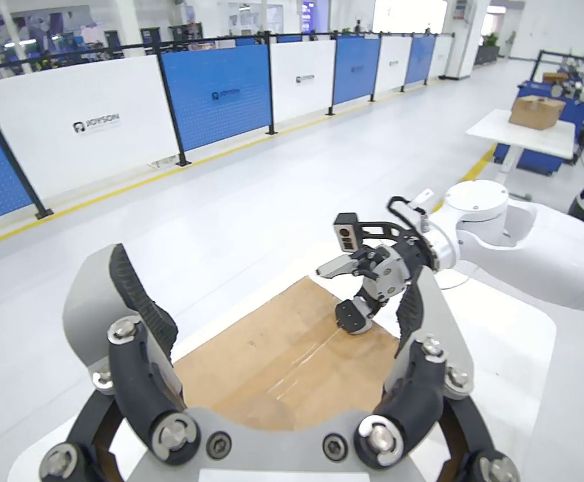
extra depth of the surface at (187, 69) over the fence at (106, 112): 39 cm
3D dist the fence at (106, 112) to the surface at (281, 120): 222 cm
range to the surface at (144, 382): 6 cm
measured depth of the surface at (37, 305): 141 cm
